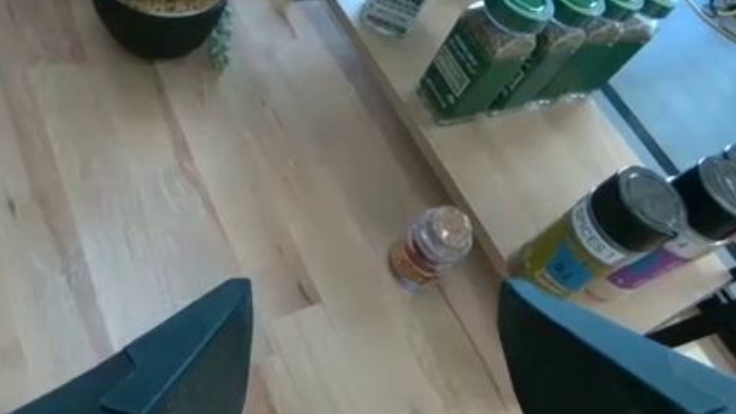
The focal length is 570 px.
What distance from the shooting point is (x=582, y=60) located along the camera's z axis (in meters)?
0.441

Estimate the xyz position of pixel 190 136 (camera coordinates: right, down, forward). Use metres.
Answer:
(-0.129, -0.051, 0.398)

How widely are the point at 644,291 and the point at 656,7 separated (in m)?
0.208

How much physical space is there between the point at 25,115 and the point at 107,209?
8.9 centimetres

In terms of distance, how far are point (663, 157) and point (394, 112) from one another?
73.00 inches

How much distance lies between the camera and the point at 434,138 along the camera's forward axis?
1.389 feet

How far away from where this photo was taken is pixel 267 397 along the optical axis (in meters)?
0.325

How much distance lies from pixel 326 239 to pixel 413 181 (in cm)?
9.7

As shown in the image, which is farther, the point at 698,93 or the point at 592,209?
the point at 698,93

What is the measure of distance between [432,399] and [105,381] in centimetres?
32.6

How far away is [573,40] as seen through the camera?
402 millimetres

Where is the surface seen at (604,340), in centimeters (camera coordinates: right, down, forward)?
(3.2, 1.8, 8.0)

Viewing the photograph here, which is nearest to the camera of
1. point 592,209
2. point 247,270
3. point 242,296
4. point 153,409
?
point 153,409

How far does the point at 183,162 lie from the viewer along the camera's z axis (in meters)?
0.384

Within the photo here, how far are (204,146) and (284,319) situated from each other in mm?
138

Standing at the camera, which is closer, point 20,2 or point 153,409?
point 153,409

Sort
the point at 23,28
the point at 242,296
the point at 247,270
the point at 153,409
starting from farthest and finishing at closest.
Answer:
the point at 23,28
the point at 247,270
the point at 242,296
the point at 153,409

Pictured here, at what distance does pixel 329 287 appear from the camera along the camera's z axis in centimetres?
37.7

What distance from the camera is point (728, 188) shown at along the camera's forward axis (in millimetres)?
327

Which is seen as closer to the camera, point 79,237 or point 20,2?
point 79,237

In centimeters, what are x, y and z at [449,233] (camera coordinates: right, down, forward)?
(5.1, 1.7, 36.1)

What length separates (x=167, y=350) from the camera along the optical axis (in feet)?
0.237

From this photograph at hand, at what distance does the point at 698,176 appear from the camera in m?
0.326
